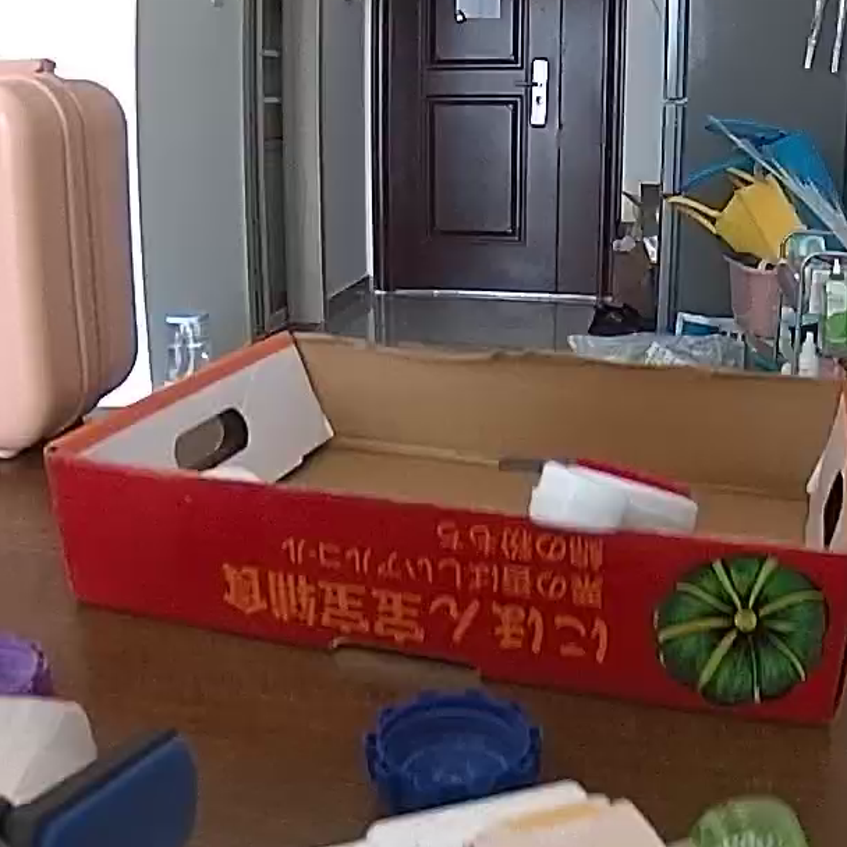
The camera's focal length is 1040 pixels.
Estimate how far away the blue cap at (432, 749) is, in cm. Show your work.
Actual size ≈ 5.4 cm
Opposite edges: (365, 762), (539, 730)
Apparent size = √((539 - 365)² + (762 - 730)²) = 177 px
Distance from the camera = focal length × actual size / apparent size = 1040 × 5.4 / 177 = 31.7 cm
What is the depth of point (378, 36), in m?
4.50
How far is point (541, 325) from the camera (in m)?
4.29
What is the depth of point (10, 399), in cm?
56.5
